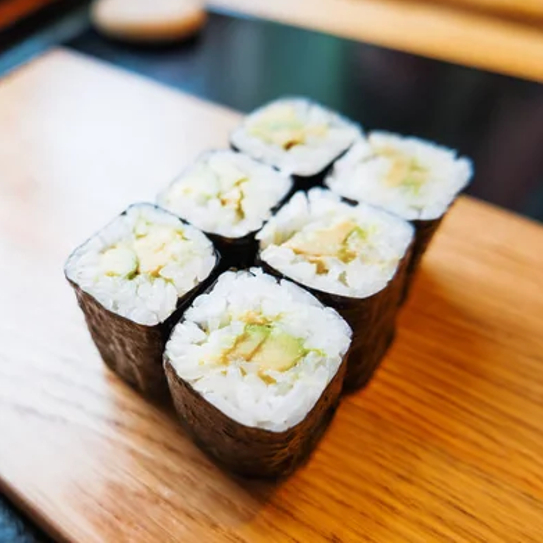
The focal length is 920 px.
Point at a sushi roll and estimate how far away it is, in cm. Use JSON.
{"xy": [256, 371], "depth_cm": 14.9}
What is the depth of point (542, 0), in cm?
26.3
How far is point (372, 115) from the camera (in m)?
0.233
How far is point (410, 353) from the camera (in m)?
0.181
